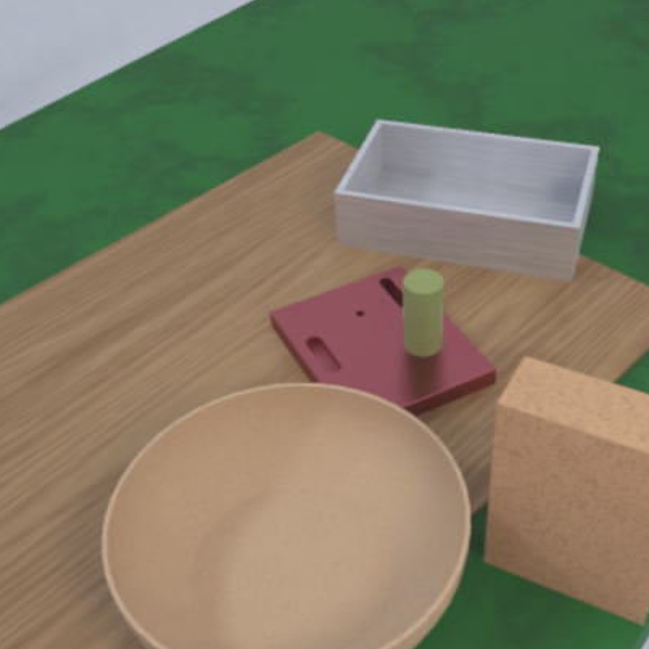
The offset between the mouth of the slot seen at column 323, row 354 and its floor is 0.5 centimeters.
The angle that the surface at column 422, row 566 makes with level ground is 34 deg.
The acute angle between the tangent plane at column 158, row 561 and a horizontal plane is 37 deg.
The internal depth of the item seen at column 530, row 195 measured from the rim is 3.4 centimeters.
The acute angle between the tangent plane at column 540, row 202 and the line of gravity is 90 deg.
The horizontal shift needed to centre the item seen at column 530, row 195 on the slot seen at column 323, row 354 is 15.7 centimeters.
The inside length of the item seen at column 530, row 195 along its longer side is 13.4 centimeters.
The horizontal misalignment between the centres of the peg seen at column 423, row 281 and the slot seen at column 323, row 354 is 5.3 centimeters.
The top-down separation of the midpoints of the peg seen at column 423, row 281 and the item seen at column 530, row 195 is 12.9 centimeters.
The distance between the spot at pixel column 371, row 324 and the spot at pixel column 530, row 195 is 16.5 centimeters.
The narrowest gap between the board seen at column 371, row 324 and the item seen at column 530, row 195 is 2.3 centimeters.
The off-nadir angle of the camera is 49 deg.
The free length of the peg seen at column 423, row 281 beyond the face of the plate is 4.2 centimeters.
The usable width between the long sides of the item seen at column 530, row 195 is 8.0 centimeters.
